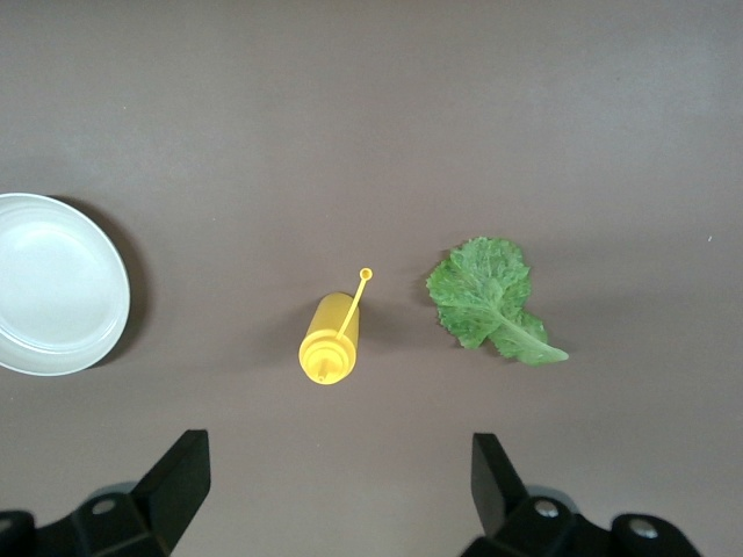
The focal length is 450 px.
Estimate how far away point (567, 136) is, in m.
0.476
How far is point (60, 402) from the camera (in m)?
0.527
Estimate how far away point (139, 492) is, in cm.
11.4
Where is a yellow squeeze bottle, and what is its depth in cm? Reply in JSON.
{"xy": [331, 341], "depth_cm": 36.5}
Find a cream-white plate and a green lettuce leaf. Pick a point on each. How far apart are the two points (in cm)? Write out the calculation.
Cream-white plate: pixel (63, 273), depth ≈ 48.9 cm
Green lettuce leaf: pixel (478, 287), depth ≈ 48.8 cm
Gap across the image ≈ 45.5 cm
Depth gap = 48.9 − 48.8 = 0.1 cm
Straight-line distance = √(gap across the image² + depth gap²) = √(45.5² + 0.1²) = 45.5 cm
